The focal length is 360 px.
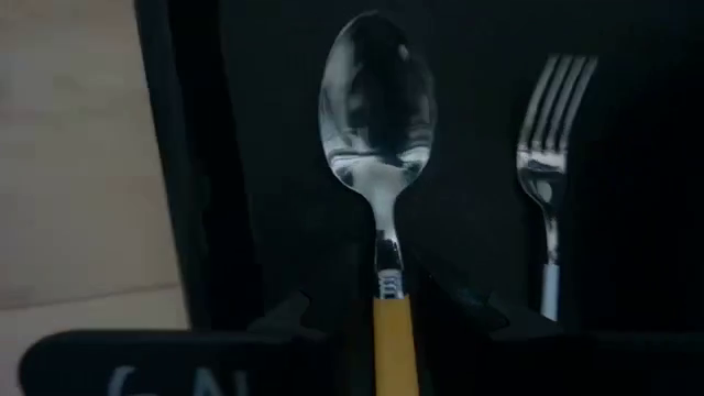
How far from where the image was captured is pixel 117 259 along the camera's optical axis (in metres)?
0.131

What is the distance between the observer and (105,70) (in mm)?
128

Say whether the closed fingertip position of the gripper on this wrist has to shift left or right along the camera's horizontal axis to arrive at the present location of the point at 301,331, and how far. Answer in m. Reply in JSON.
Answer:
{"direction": "left", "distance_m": 0.019}

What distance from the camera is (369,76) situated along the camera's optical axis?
122mm

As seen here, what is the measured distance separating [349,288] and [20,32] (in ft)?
0.487

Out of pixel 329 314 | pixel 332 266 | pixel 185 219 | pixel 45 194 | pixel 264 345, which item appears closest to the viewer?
pixel 264 345

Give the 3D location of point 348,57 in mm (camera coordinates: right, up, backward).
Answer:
(-2, 49, -121)

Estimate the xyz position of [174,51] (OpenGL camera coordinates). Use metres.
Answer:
(-0.054, 0.045, -0.105)

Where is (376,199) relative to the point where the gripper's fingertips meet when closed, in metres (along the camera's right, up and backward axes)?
(-0.003, 0.020, -0.013)

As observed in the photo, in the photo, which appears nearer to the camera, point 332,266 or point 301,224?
point 332,266

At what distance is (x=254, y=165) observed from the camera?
5.15 inches

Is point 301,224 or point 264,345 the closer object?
point 264,345

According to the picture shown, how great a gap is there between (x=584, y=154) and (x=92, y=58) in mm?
195

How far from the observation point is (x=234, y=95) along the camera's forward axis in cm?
12.9

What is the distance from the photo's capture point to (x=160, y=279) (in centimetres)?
13.3

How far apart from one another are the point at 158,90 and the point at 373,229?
0.085 m

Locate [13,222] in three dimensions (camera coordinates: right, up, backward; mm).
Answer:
(-122, -8, -127)

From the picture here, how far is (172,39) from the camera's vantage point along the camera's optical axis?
10.5 cm

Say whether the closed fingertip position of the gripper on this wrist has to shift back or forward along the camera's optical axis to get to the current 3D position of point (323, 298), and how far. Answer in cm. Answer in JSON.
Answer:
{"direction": "back", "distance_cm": 4.1}

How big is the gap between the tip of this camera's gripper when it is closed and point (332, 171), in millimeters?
38

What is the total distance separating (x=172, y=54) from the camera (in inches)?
4.13

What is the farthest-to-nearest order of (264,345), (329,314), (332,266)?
(332,266), (329,314), (264,345)

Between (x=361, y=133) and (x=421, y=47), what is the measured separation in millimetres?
46

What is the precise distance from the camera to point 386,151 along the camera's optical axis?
0.124 m

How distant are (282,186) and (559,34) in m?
0.129
